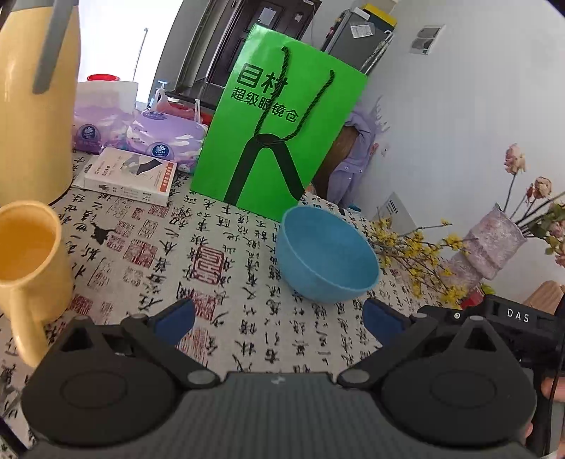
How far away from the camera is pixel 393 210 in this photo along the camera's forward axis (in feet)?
4.851

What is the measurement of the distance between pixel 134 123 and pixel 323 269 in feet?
1.285

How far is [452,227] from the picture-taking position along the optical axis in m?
1.043

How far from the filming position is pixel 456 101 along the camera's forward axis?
115.0 cm

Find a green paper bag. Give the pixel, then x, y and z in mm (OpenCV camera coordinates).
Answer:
(279, 138), at (0, -138, 359)

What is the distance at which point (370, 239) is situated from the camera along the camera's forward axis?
0.560 metres

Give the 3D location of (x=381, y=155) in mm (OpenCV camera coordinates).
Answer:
(764, -604, 1821)

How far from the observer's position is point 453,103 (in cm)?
117.2

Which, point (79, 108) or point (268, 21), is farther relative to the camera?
point (268, 21)

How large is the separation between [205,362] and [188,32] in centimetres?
319.6

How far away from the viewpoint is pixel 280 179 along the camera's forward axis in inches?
15.77

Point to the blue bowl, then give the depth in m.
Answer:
(327, 256), 0.405 m

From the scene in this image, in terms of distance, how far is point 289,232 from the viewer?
1.208 ft

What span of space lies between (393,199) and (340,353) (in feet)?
4.623

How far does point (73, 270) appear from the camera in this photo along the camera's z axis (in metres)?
0.218

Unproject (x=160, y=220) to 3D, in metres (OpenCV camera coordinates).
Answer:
(-0.160, -0.020, 0.331)

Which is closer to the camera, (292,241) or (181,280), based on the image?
(181,280)

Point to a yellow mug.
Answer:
(28, 268)

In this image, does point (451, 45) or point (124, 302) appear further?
point (451, 45)

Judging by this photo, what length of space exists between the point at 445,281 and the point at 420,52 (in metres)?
2.066

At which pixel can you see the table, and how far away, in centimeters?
(247,339), 26.6 centimeters

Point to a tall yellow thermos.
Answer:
(32, 106)

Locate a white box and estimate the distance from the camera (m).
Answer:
(131,175), 0.333 m
